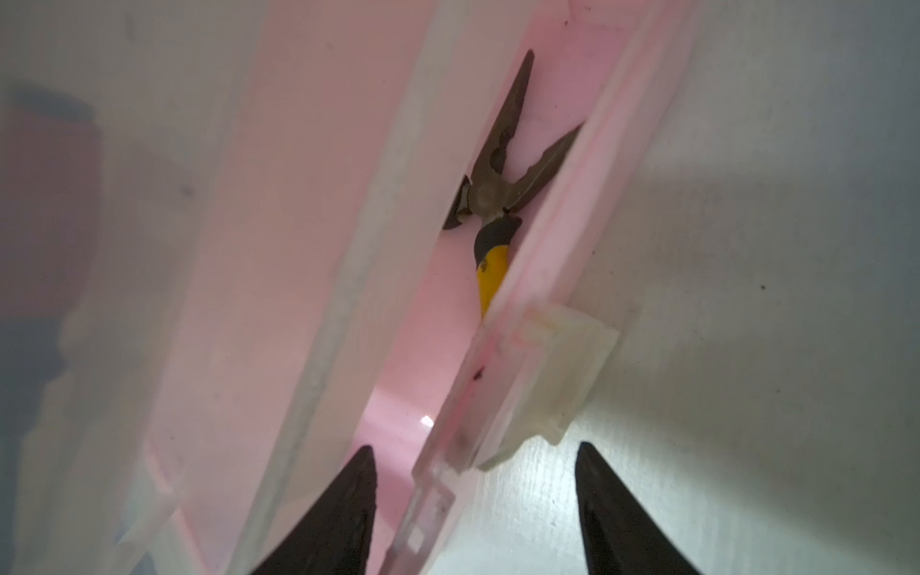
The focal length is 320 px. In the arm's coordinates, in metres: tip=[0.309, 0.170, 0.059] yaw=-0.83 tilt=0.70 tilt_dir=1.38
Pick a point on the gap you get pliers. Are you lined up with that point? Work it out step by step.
Gap you get pliers: at (498, 199)
Going straight down, the gripper lands at: (464, 467)
Gap right in the image ≈ -0.003 m
Gap up in the image ≈ 0.088 m
Image right, in the arm's axes = (cos(yaw), sin(yaw)) = (cos(-0.83), sin(-0.83)) = (0.675, -0.738)
Image up, in the arm's axes = (-sin(yaw), cos(yaw)) = (0.738, 0.675)
Move = gap right × image right + gap up × image up = -0.003 × (0.675, -0.738) + 0.088 × (0.738, 0.675) = (0.063, 0.062) m
Goal = tip + move = (0.309, 0.170) + (0.063, 0.062) = (0.372, 0.232) m
Distance to move = √(0.063² + 0.062²) = 0.088 m
Lined up (within 0.02 m)? 0.088 ≥ 0.02, so no
